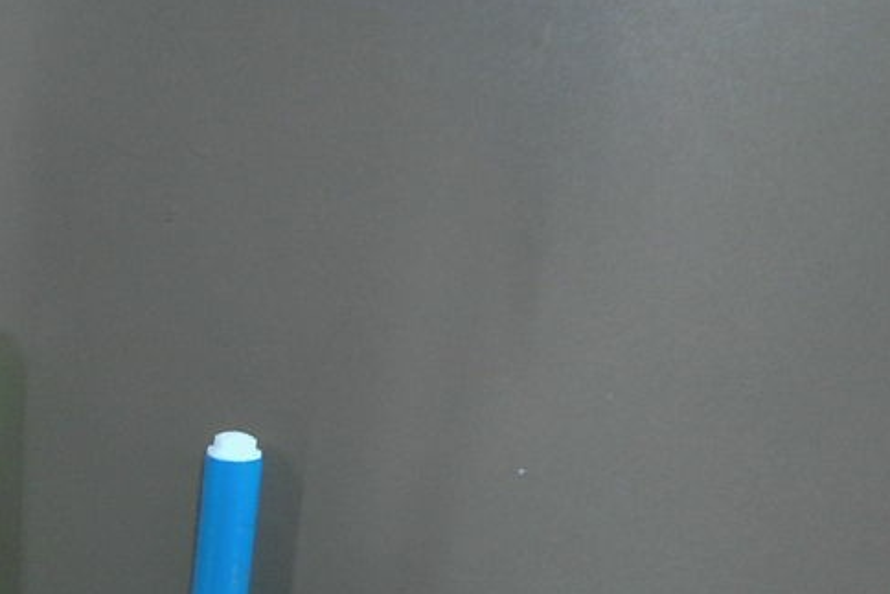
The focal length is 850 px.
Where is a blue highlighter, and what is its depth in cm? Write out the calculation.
Position in the image: (230, 484)
Edge pixels: (195, 564), (250, 569)
Apparent size = √((250 - 195)² + (569 - 564)²) = 55 px
True size ≈ 1.5 cm
Depth = focal length · true size / apparent size = 850 · 1.5 / 55 = 23.2 cm
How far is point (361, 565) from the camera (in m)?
0.24
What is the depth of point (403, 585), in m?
0.24
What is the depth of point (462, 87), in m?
0.25
